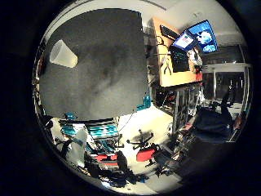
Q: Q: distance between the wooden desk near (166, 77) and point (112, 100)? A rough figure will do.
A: They're about 44 cm apart.
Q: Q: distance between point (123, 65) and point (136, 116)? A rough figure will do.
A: They're about 140 cm apart.
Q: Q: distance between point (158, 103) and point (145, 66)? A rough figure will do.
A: They're about 112 cm apart.
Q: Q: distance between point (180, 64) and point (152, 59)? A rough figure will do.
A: They're about 83 cm apart.
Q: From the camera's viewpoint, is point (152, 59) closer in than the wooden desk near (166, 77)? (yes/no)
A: No
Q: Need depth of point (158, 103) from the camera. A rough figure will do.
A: Around 131 cm.
